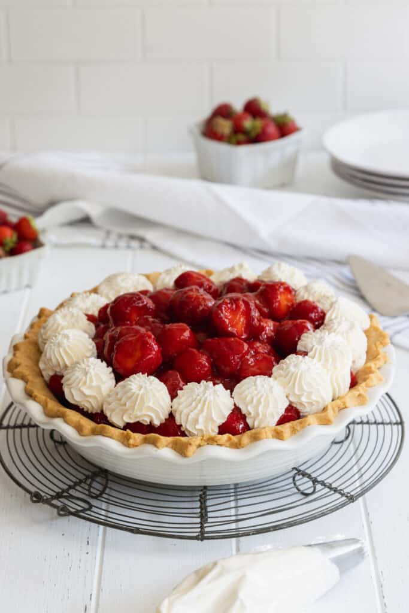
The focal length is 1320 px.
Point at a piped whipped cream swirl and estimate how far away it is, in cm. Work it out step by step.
Position in the image: (138, 401)
Edges: (102, 407), (169, 396)
Size in pixels = √((169 − 102)² + (407 − 396)²) = 68 px
Actual size ≈ 4.5 cm
Depth = focal length × actual size ÷ size in pixels = 1320 × 4.5 ÷ 68 = 87.4 cm
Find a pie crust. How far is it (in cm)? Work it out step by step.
Position in the image: (188, 445)
Edges: (26, 393), (366, 399)
Size in pixels = √((366 − 26)² + (399 − 393)²) = 340 px
Actual size ≈ 23.0 cm
Depth = focal length × actual size ÷ size in pixels = 1320 × 23.0 ÷ 340 = 89.3 cm
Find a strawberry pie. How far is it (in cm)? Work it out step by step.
Position in the image: (202, 357)
Edges: (8, 366), (382, 351)
Size in pixels = √((382 − 8)² + (366 − 351)²) = 374 px
Actual size ≈ 25.9 cm
Depth = focal length × actual size ÷ size in pixels = 1320 × 25.9 ÷ 374 = 91.4 cm
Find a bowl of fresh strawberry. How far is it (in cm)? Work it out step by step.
Position in the image: (248, 145)
Edges: (194, 142), (298, 149)
Size in pixels = √((298 − 194)² + (149 − 142)²) = 104 px
Actual size ≈ 11.1 cm
Depth = focal length × actual size ÷ size in pixels = 1320 × 11.1 ÷ 104 = 140.9 cm
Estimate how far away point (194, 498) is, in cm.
89.9
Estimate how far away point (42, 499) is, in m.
0.87
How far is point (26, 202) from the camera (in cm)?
142.3
